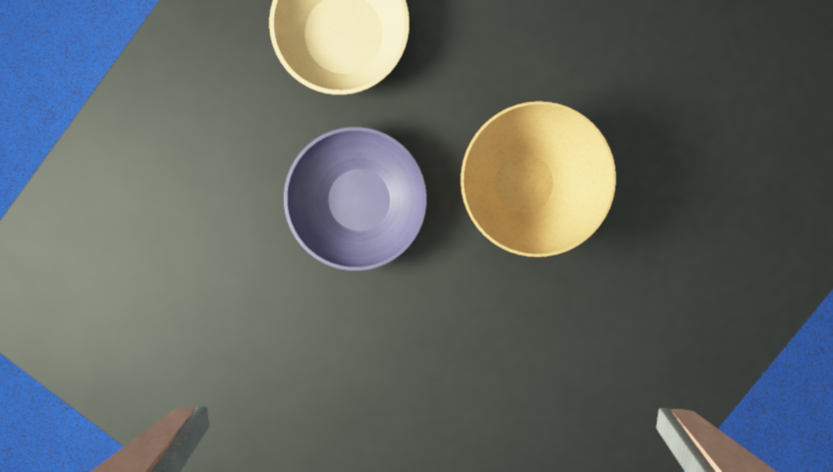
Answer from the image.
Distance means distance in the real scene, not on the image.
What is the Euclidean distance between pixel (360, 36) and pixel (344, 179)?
4.0 in
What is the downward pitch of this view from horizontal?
87 degrees
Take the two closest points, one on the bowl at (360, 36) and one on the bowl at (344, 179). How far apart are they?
0.9 in
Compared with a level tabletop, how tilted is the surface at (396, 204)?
33 degrees
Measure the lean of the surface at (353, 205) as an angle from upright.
90 degrees
